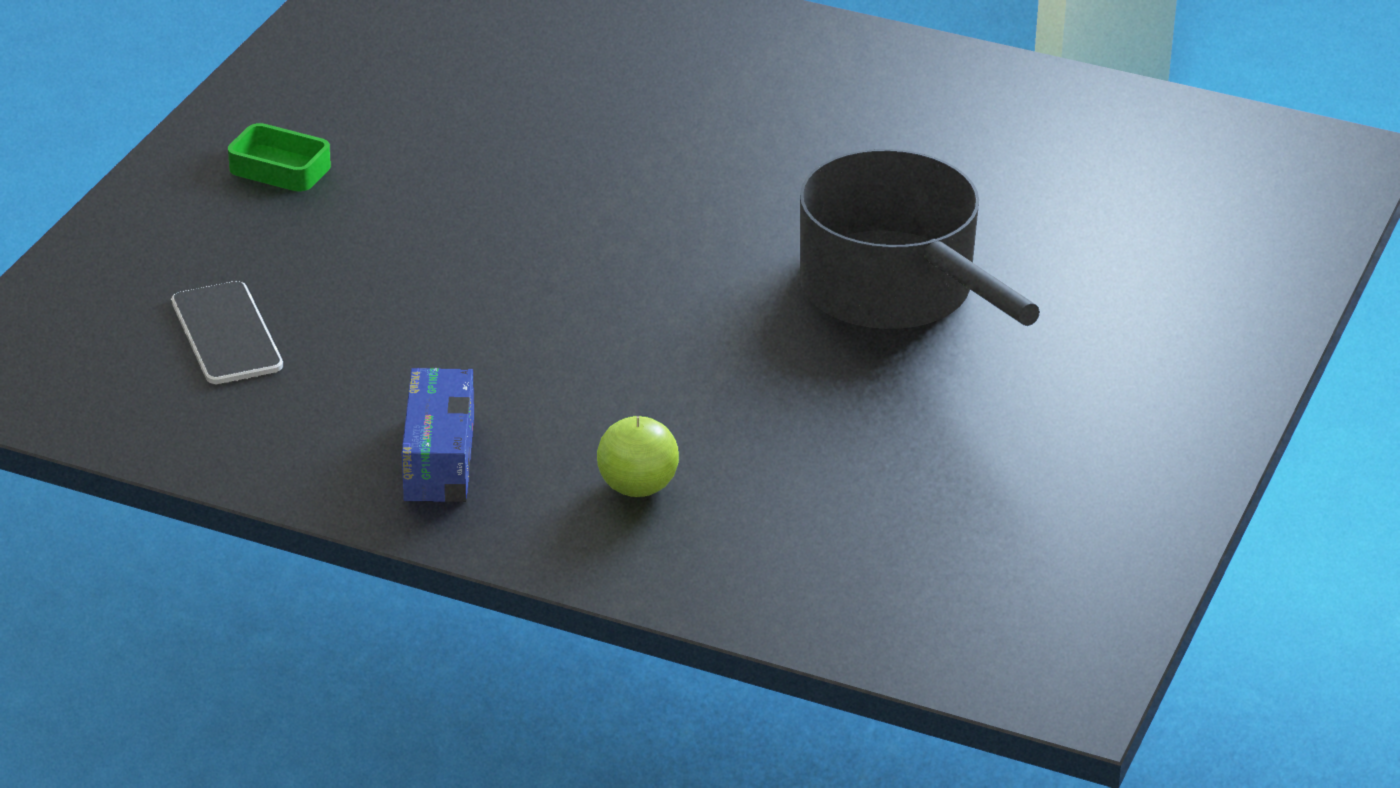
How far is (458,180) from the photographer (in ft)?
11.95

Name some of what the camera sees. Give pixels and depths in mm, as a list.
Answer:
- phone (226, 332): 3411 mm
- tray (279, 157): 3667 mm

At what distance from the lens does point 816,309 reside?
346.8cm

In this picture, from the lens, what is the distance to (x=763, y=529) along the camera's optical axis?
3194 mm

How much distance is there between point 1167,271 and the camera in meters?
3.53

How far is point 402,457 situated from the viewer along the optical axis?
319.1 centimetres

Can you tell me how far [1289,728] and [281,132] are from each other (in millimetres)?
1292

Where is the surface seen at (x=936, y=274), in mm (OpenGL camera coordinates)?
(222, 112, -3419)

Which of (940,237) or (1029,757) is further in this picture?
(940,237)

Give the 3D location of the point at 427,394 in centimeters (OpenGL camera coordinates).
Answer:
(-24.4, 0.0, -325.8)

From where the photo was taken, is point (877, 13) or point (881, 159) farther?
point (877, 13)

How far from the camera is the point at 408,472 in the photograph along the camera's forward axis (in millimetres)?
3201

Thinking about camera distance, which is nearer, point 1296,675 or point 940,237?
point 940,237

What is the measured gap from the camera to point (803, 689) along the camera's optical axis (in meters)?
3.05

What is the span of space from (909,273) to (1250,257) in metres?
0.37

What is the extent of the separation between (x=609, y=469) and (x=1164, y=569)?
49.2 centimetres

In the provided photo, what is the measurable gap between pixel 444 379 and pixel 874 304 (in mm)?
428

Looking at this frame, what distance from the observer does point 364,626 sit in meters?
4.14
